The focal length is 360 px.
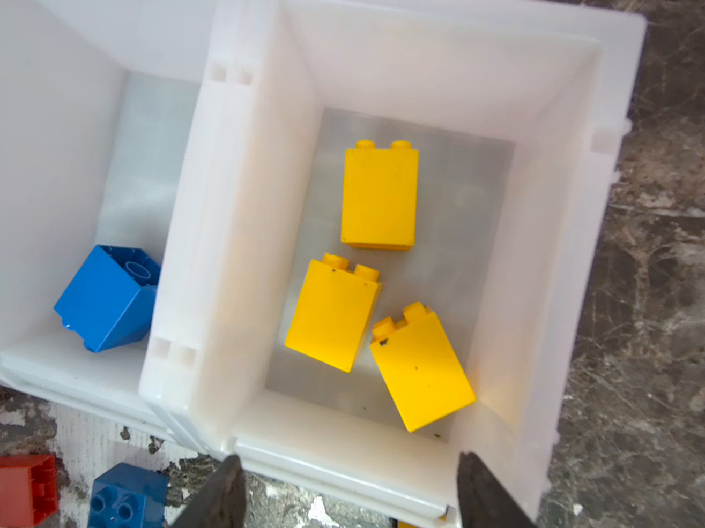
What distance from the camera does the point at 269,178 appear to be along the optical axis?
0.14m

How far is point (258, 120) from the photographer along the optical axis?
12.1 centimetres

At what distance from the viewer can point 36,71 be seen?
0.533 ft

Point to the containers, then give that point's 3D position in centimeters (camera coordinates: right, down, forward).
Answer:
(227, 213), at (-4.1, -1.5, 11.8)

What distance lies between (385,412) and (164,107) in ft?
0.65

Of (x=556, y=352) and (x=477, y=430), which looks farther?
(x=477, y=430)

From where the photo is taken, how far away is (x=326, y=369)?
19.0cm

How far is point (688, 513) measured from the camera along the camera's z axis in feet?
0.55

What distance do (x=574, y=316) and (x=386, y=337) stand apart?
7.2 centimetres

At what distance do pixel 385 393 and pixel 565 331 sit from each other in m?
0.10

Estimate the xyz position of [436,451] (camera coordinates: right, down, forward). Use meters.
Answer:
(0.039, 0.083, 0.171)

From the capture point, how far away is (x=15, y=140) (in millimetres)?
159

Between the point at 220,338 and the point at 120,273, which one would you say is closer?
the point at 220,338

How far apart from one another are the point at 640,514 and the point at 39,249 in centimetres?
31.7

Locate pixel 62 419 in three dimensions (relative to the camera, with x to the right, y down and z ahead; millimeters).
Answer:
(-174, 87, 214)

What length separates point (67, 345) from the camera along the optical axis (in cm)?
18.8

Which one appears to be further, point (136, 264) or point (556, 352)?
point (136, 264)

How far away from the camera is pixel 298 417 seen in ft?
0.57
